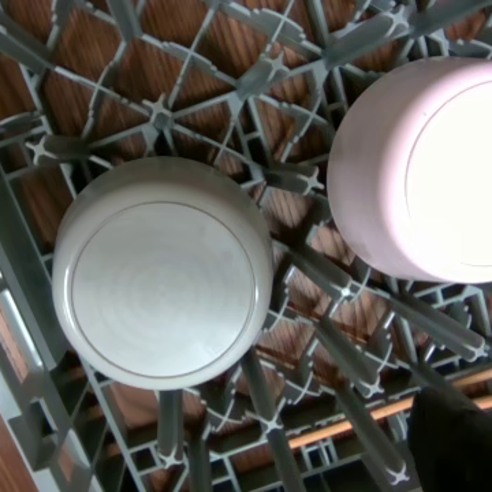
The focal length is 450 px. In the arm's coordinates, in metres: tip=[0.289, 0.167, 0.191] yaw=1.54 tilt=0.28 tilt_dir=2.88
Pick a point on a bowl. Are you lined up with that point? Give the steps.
Bowl: at (160, 279)
Where the gripper would land: (182, 282)
Offset right in the image ~ -0.009 m
Offset up in the image ~ 0.001 m
Image right, in the arm's axes = (cos(yaw), sin(yaw)) = (cos(1.54), sin(1.54)) = (0.031, 1.000)
Image up, in the arm's axes = (-sin(yaw), cos(yaw)) = (-1.000, 0.031)
Move = offset right * image right + offset up * image up = -0.009 * (0.031, 1.000) + 0.001 * (-1.000, 0.031) = (-0.001, -0.009) m
Target = tip + move = (0.289, 0.167) + (-0.001, -0.009) = (0.288, 0.158) m
Length of the move = sqrt((-0.001)**2 + (-0.009)**2) = 0.009 m
Lined up (within 0.02 m)? 0.009 < 0.02, so yes
